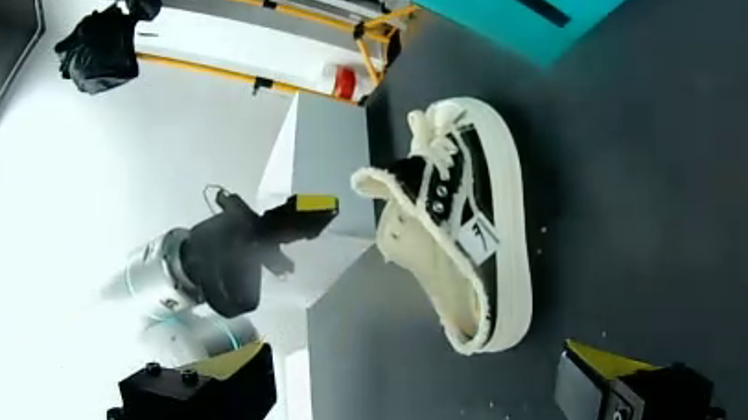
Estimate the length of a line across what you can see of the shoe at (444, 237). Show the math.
Real size ≈ 13.6 cm
Edges: (388, 261), (522, 204)
Size in pixels = √((522 - 388)² + (261 - 204)²) = 146 px
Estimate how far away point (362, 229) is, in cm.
60.6
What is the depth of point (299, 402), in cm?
130.1
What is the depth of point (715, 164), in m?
0.196
